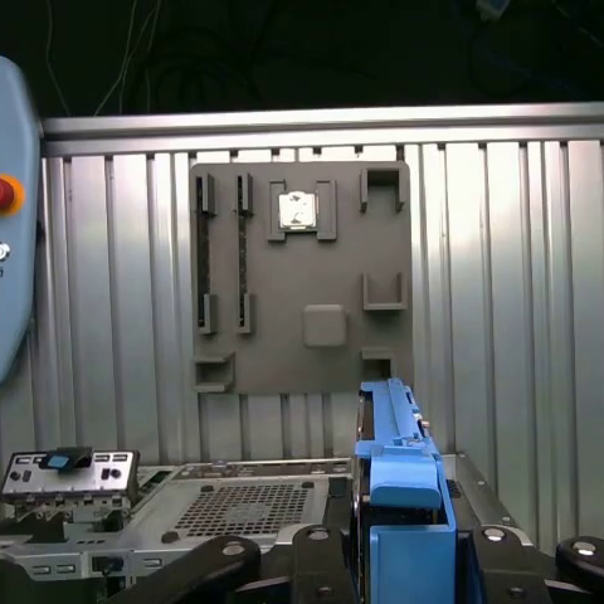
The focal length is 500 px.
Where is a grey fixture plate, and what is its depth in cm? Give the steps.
Pixel: (300, 283)
Edges: (300, 162), (304, 393)
Span in pixels = sqrt((304 - 300)^2 + (393 - 162)^2) = 231 px
Actual span ≈ 21.9 cm
Depth = focal length * actual span / span in pixels = 500 * 21.9 / 231 = 47.4 cm
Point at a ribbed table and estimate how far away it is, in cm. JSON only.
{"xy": [595, 316], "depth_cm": 48.6}
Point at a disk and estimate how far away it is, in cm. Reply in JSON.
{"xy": [400, 472], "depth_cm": 13.2}
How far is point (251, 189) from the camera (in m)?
0.461
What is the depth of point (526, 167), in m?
0.485
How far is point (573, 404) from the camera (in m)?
0.487
